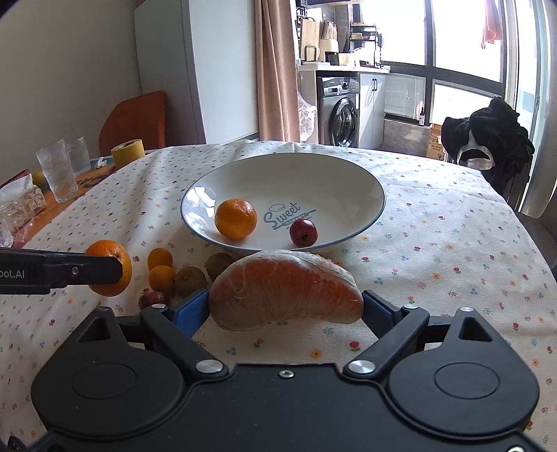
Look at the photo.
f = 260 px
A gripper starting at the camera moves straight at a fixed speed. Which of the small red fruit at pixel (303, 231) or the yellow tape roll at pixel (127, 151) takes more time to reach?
the yellow tape roll
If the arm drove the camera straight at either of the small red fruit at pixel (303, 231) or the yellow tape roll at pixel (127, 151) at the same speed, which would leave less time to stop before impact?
the small red fruit
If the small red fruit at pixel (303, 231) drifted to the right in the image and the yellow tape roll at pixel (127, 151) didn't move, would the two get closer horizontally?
no
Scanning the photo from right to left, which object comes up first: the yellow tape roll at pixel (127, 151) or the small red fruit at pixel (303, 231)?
the small red fruit
